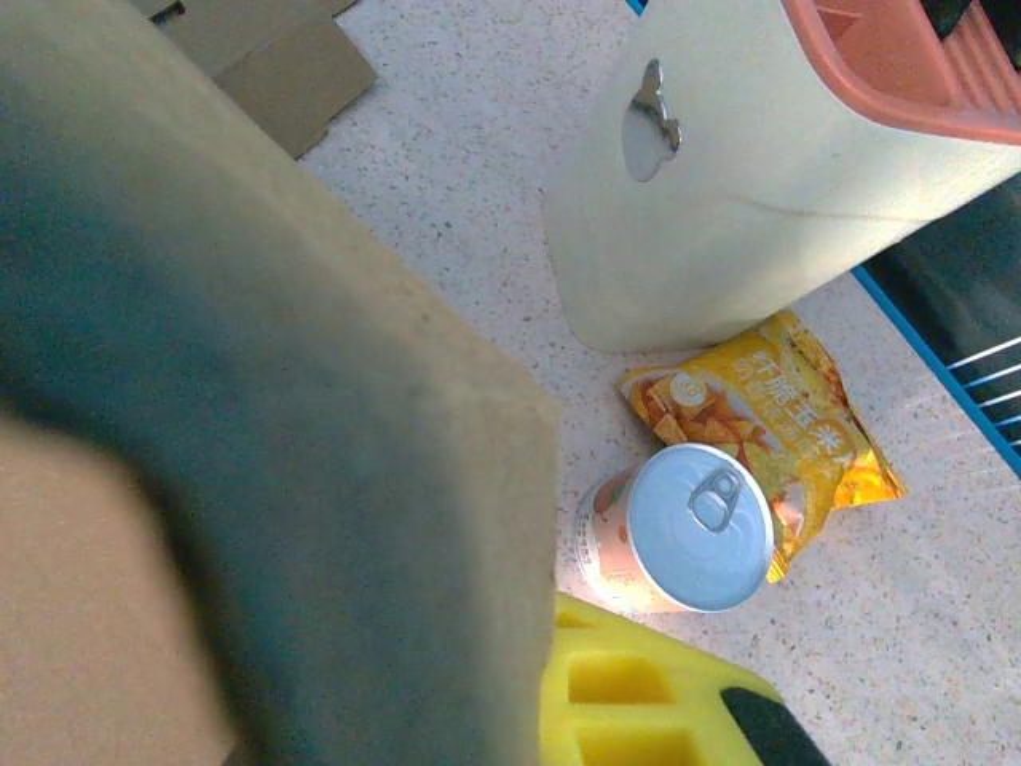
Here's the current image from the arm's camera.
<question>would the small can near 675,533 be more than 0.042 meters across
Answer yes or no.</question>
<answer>yes</answer>
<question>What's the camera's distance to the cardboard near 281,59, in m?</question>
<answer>0.351 meters</answer>
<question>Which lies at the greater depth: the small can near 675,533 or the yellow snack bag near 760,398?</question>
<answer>the yellow snack bag</answer>
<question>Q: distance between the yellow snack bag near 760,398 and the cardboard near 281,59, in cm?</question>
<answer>33.4 centimeters</answer>
